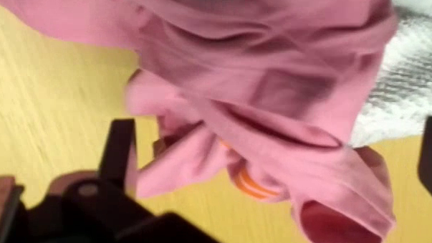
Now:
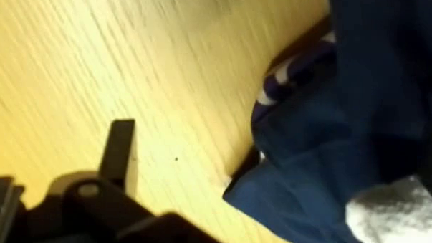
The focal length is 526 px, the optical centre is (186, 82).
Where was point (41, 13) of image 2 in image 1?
out of view
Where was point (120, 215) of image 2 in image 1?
on the gripper
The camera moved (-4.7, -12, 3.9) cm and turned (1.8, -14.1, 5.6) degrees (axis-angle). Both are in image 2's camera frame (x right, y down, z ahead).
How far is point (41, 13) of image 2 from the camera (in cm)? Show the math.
Same point in image 1: out of view, so can't triangulate
Depth ≈ 24.1 cm
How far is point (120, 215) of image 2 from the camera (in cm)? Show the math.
Same point in image 1: it moves with the camera, so can't triangulate
Depth ≈ 10.4 cm
